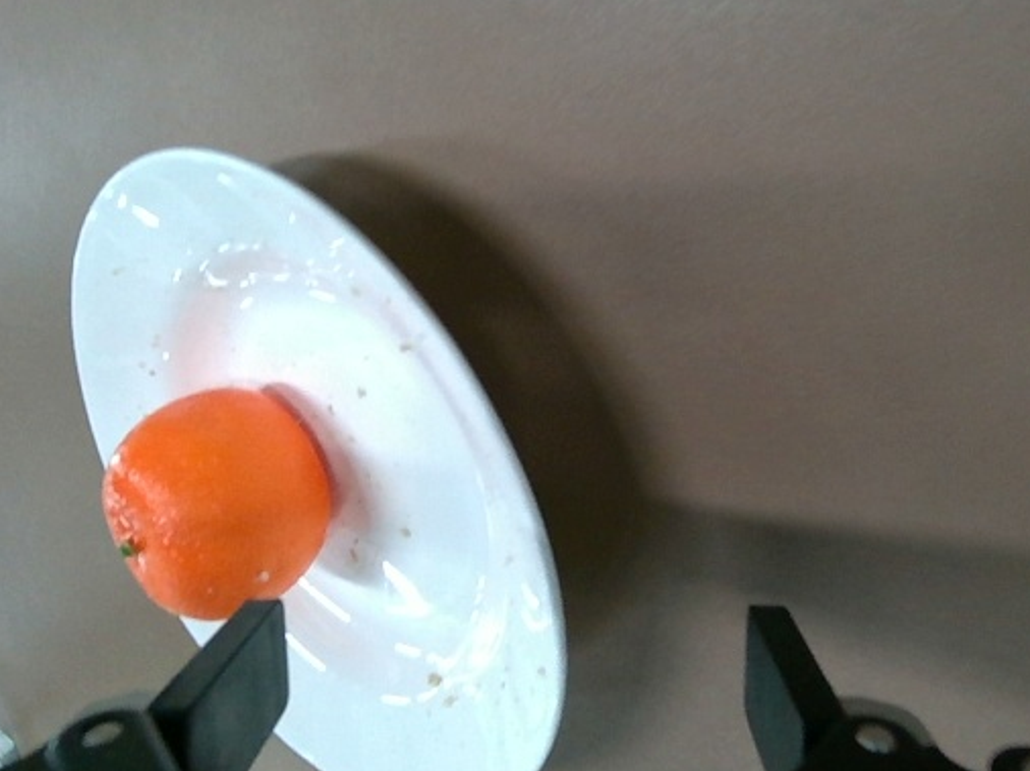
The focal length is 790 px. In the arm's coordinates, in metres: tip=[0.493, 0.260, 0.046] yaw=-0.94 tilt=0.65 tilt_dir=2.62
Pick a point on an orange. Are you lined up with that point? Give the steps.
Orange: pixel (214, 485)
Going straight down, the gripper lands at: (647, 505)
Error right in the picture ~ -0.132 m
Error up in the picture ~ -0.016 m, ignoring height (the point only appears above the landing spot because of the viewpoint)
Picture right, in the arm's axes = (cos(yaw), sin(yaw)) = (cos(-0.94), sin(-0.94)) = (0.590, -0.808)
Picture up, in the arm's axes = (-sin(yaw), cos(yaw)) = (0.808, 0.590)
Move = error right * picture right + error up * picture up = -0.132 * (0.590, -0.808) + (-0.016) * (0.808, 0.590) = (-0.091, 0.097) m
Target = tip + move = (0.493, 0.260) + (-0.091, 0.097) = (0.402, 0.357) m
Distance to move = sqrt((-0.091)**2 + 0.097**2) = 0.133 m
Lined up (within 0.02 m)? 0.133 >= 0.02, so no
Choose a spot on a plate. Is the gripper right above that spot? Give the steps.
Plate: pixel (214, 273)
Going straight down, the gripper lands at: (647, 505)
Error right in the picture ~ -0.157 m
Error up in the picture ~ 0.043 m
Picture right, in the arm's axes = (cos(yaw), sin(yaw)) = (cos(-0.94), sin(-0.94)) = (0.590, -0.808)
Picture up, in the arm's axes = (-sin(yaw), cos(yaw)) = (0.808, 0.590)
Move = error right * picture right + error up * picture up = -0.157 * (0.590, -0.808) + 0.043 * (0.808, 0.590) = (-0.058, 0.152) m
Target = tip + move = (0.493, 0.260) + (-0.058, 0.152) = (0.435, 0.412) m
Distance to move = sqrt((-0.058)**2 + 0.152**2) = 0.163 m
Lined up (within 0.02 m)? 0.163 >= 0.02, so no
